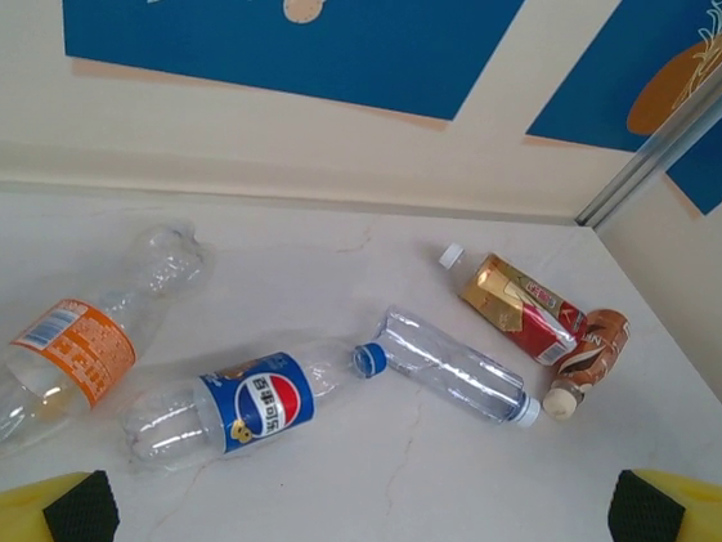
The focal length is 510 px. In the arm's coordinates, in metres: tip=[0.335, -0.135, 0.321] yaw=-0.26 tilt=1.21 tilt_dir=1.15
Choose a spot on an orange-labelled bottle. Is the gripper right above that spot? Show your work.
Orange-labelled bottle: pixel (68, 354)
Going straight down, the gripper lands: below the image
Error right in the image ~ -0.112 m
Error up in the image ~ 0.162 m
Image right, in the arm's axes = (cos(yaw), sin(yaw)) = (cos(-0.26), sin(-0.26)) = (0.966, -0.257)
Image up, in the arm's axes = (-sin(yaw), cos(yaw)) = (0.257, 0.966)
Move = error right * image right + error up * image up = -0.112 * (0.966, -0.257) + 0.162 * (0.257, 0.966) = (-0.067, 0.185) m
New position = tip + move = (0.335, -0.135) + (-0.067, 0.185) = (0.268, 0.050) m
Distance to move = sqrt((-0.067)**2 + 0.185**2) = 0.197 m
Lined up (within 0.02 m)? 0.197 >= 0.02, so no
